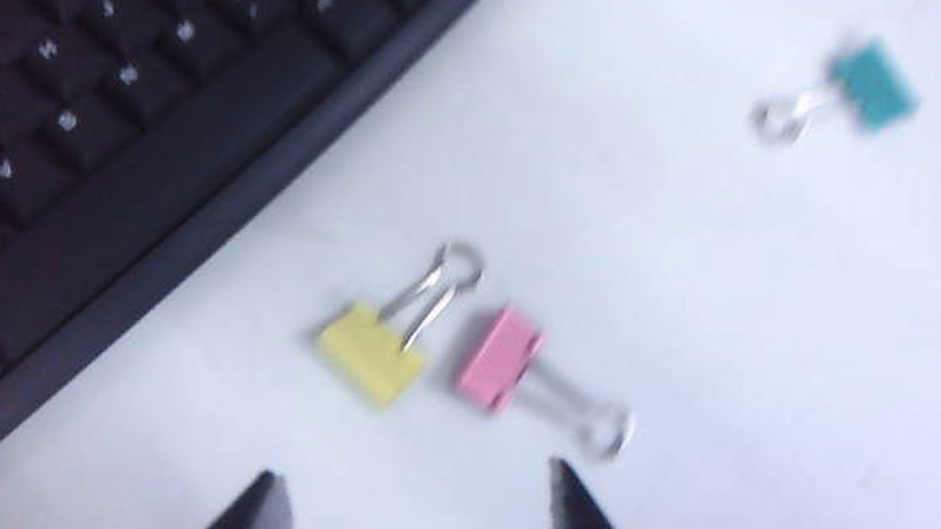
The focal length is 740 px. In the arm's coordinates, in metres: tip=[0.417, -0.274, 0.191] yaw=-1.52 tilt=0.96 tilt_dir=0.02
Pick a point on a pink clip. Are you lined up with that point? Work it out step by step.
Pink clip: pixel (499, 361)
Where the gripper would land if it went straight down: (429, 519)
Offset right in the image ≈ 0.016 m
Offset up in the image ≈ 0.037 m
Image right, in the arm's axes = (cos(yaw), sin(yaw)) = (cos(-1.52), sin(-1.52)) = (0.051, -0.999)
Image up, in the arm's axes = (-sin(yaw), cos(yaw)) = (0.999, 0.051)
Move = offset right × image right + offset up × image up = 0.016 × (0.051, -0.999) + 0.037 × (0.999, 0.051) = (0.038, -0.014) m
Goal = tip + move = (0.417, -0.274) + (0.038, -0.014) = (0.455, -0.288) m
Length of the move = √(0.038² + (-0.014)²) = 0.040 m
Lined up (within 0.02 m)? 0.040 ≥ 0.02, so no
